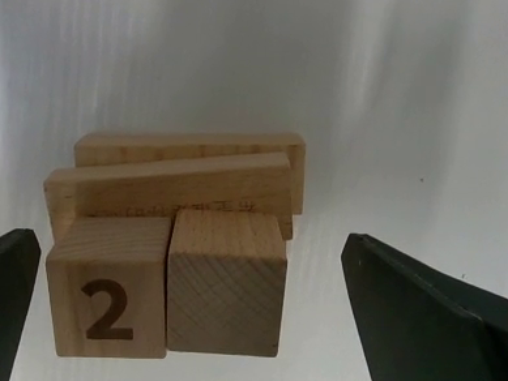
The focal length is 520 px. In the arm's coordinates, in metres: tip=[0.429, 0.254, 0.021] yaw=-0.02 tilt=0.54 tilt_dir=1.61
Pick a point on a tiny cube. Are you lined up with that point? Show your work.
Tiny cube: at (105, 266)
Going straight down, the gripper lands at: (185, 250)
Error right in the picture ~ -0.020 m
Error up in the picture ~ 0.005 m (as if seen from straight overhead; perspective puts the point's pixel below the landing spot)
Picture right, in the arm's axes = (cos(yaw), sin(yaw)) = (cos(-0.02), sin(-0.02)) = (1.000, -0.020)
Picture up, in the arm's axes = (-sin(yaw), cos(yaw)) = (0.020, 1.000)
Move = error right * picture right + error up * picture up = -0.020 * (1.000, -0.020) + 0.005 * (0.020, 1.000) = (-0.020, 0.005) m
Goal = tip + move = (0.429, 0.254) + (-0.020, 0.005) = (0.409, 0.259) m
Length of the move = sqrt((-0.020)**2 + 0.005**2) = 0.021 m
Lined up (within 0.02 m)? 0.021 >= 0.02, so no
